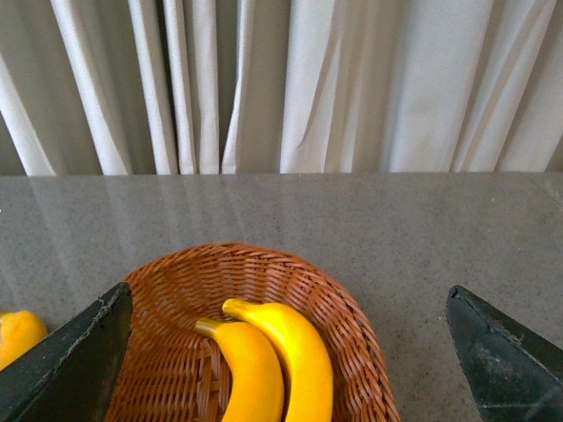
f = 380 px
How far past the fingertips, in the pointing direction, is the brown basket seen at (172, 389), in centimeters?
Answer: 11.4 centimeters
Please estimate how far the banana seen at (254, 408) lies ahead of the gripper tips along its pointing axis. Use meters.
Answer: 0.073 meters
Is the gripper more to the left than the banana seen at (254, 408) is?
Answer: No
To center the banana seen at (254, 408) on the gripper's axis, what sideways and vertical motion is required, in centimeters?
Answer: 1.0 centimeters left / 16.6 centimeters down
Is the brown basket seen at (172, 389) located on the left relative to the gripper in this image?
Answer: Yes
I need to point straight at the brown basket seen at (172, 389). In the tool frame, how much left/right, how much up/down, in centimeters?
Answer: 7.7 centimeters left / 20.6 centimeters down
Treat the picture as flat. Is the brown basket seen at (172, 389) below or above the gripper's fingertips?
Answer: Below
